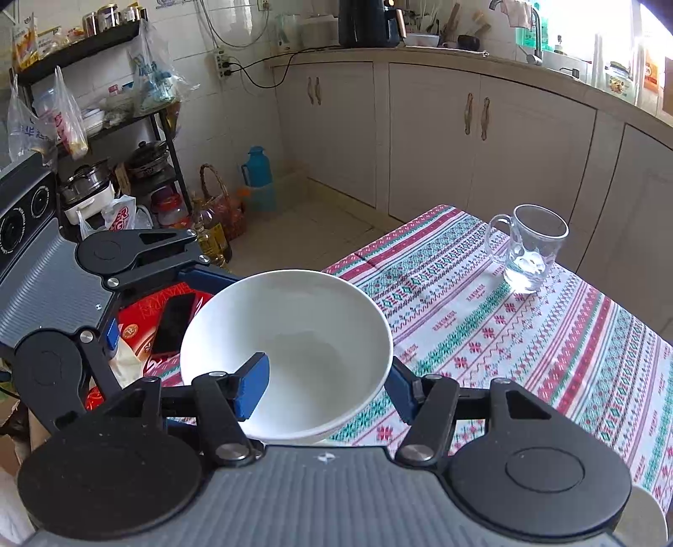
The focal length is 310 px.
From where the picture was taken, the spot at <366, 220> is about 153.6cm away.
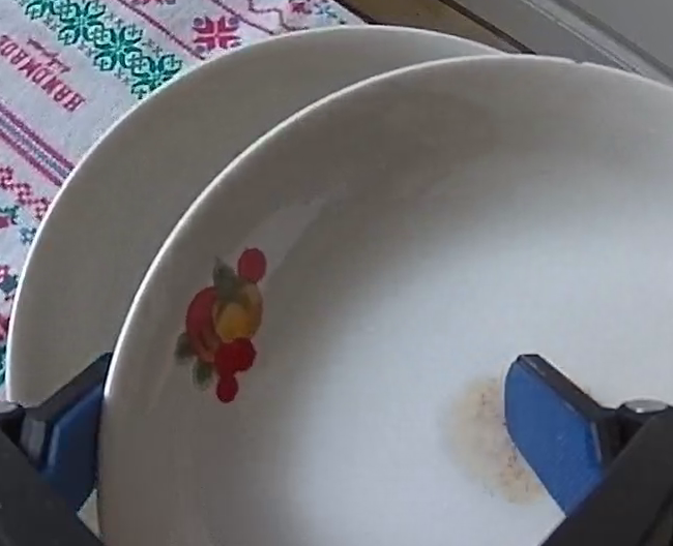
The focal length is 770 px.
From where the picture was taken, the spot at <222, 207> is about 14.5cm away.
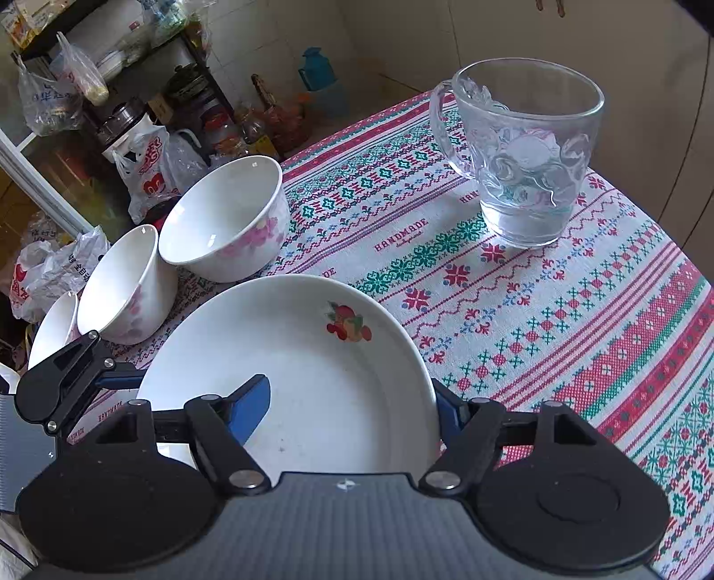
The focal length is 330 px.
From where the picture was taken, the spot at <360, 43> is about 126.3cm away.
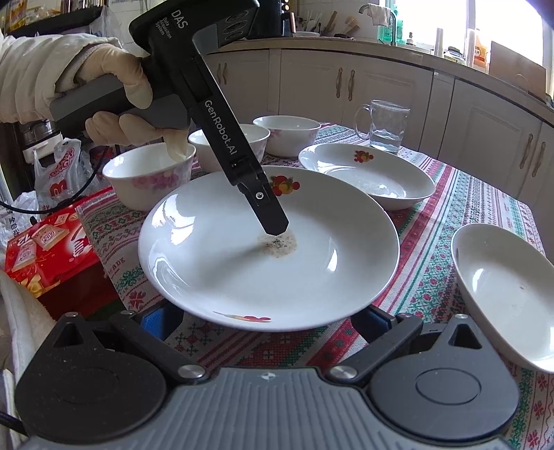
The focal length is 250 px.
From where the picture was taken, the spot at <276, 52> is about 107.8cm away.
